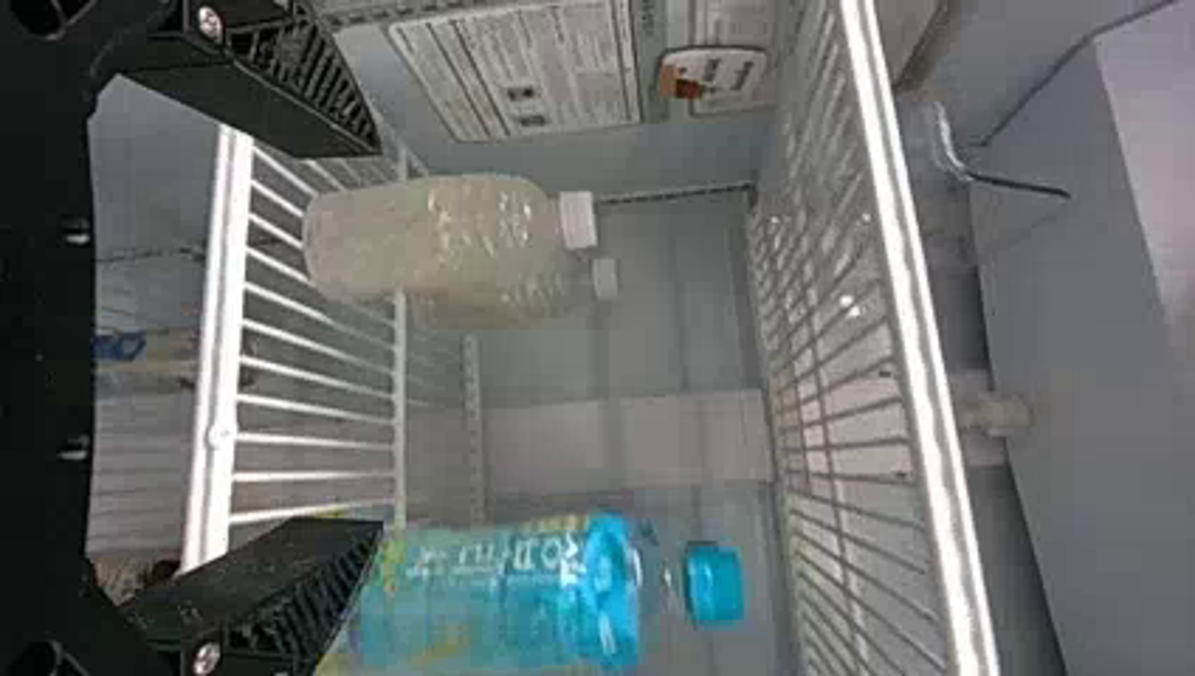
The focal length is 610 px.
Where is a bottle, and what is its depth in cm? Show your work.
Position in the image: (455, 235)
Edges: (305, 240), (595, 233)
Apparent size = sqrt((595 - 305)^2 + (240 - 233)^2) = 290 px
Actual size ≈ 15.7 cm
Depth = focal length * actual size / apparent size = 610 * 15.7 / 290 = 33.0 cm
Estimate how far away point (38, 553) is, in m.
0.074
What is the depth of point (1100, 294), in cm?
40.3
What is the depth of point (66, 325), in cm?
8.0
